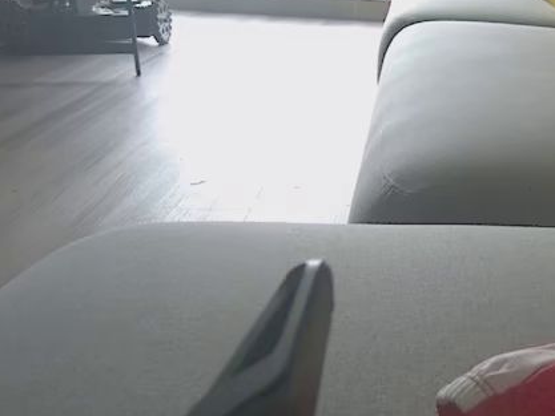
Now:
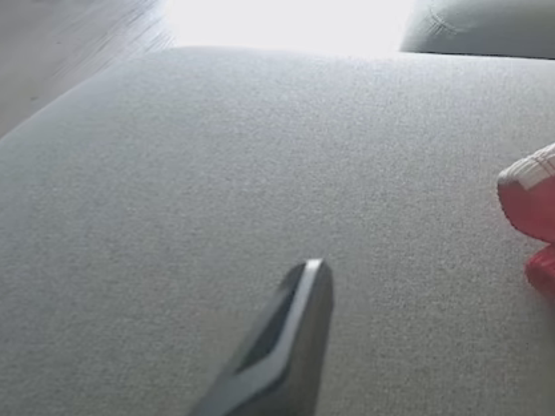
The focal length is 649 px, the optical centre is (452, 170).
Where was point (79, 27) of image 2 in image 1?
[36, 176]
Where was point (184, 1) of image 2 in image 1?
[145, 144]
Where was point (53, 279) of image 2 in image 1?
out of view
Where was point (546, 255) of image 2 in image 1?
out of view
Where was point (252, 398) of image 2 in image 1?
on the gripper
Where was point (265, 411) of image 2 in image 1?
on the gripper
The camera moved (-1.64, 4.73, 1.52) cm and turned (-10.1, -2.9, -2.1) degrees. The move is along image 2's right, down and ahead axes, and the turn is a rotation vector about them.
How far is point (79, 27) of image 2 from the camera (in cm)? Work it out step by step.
In image 1: (36, 176)
Lens distortion: too large to triangulate
Depth by eye ~ 142.0 cm
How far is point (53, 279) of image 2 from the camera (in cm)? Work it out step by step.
In image 1: out of view, so can't triangulate
Depth by eye ~ 28.2 cm
